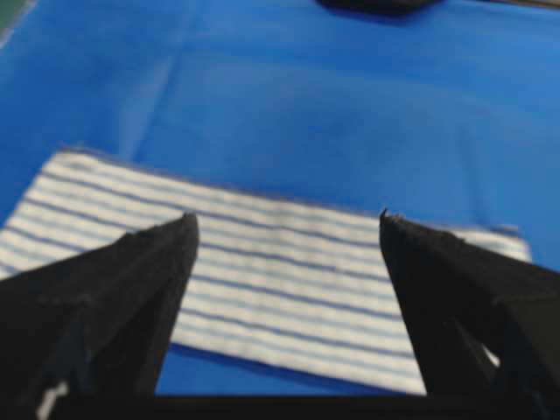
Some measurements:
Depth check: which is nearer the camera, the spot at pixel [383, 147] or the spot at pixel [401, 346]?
spot at pixel [401, 346]
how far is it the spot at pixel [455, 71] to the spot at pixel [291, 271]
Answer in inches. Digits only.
12.2
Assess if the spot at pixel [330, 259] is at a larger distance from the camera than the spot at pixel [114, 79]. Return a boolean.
False
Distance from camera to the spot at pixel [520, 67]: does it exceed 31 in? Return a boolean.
False
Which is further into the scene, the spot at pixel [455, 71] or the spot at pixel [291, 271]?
spot at pixel [455, 71]
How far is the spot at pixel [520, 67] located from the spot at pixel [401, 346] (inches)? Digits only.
14.6
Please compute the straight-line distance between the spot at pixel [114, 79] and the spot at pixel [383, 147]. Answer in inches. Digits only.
10.2
